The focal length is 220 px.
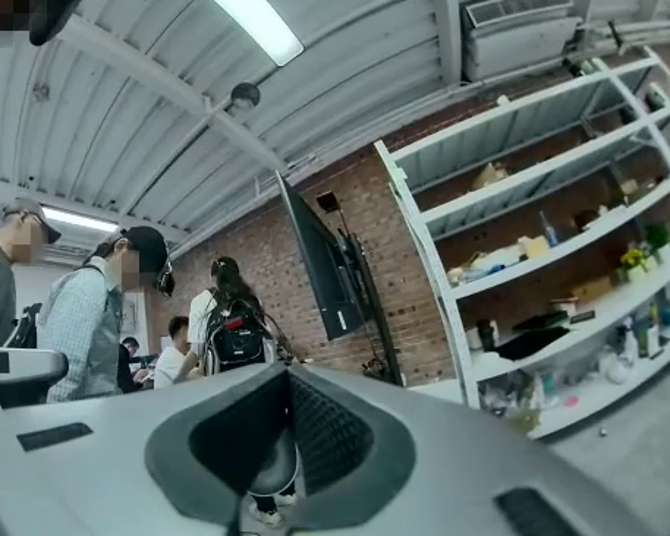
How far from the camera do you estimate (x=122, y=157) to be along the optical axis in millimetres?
1382

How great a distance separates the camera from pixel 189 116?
138.5 centimetres

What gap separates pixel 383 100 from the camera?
1929mm

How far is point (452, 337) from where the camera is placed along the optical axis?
1.552 m

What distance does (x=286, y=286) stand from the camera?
2.174 metres

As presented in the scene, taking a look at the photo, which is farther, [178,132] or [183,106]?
[178,132]

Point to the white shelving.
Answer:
(519, 224)

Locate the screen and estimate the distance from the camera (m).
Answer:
(324, 273), 0.837 m

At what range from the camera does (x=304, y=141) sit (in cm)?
218.1

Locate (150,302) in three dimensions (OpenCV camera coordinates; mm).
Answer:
(-3437, 710, 3293)

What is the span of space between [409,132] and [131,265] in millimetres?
2297

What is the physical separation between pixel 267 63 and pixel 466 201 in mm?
1652

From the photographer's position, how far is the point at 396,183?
1.237 metres

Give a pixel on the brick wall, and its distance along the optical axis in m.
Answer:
(266, 261), 2.311 m

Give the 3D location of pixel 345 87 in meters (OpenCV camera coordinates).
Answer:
(0.160, -1.607, 1.674)

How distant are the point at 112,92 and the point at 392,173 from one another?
82.82 inches

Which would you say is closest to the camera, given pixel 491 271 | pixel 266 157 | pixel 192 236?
pixel 491 271

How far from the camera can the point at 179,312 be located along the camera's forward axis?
285.9 cm

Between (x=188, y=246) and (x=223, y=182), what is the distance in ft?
3.969

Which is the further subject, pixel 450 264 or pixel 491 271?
pixel 450 264
